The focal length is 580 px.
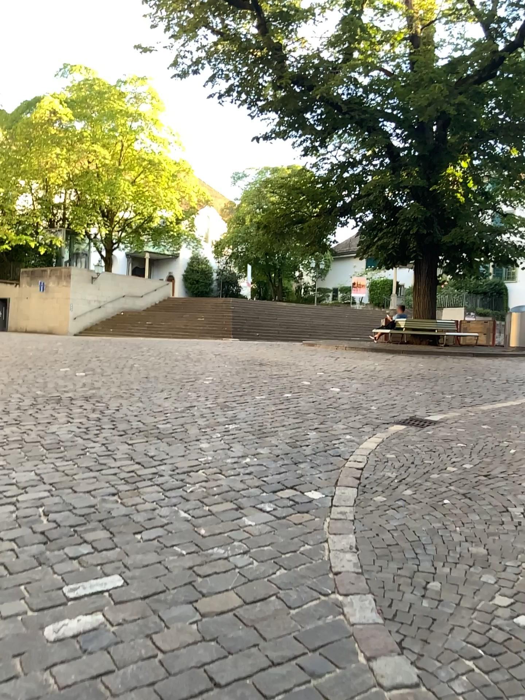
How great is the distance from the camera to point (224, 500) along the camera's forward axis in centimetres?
388

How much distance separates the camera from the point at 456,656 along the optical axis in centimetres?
229

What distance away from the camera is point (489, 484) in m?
4.17

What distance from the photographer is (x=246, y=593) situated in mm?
2697

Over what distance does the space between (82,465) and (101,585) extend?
6.10ft

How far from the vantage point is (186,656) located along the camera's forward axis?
87.1 inches

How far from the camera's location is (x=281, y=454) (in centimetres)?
496

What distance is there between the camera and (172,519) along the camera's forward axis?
11.5ft

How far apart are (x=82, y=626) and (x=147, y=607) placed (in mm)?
289

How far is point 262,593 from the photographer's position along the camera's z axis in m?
2.71

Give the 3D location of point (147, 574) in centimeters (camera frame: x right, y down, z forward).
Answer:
(-55, 112, 281)

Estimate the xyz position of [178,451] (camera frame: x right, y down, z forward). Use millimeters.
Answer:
(-707, 919, 4906)

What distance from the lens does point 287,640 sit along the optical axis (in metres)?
2.36

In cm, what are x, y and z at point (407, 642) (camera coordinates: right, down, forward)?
(60, 124, 240)
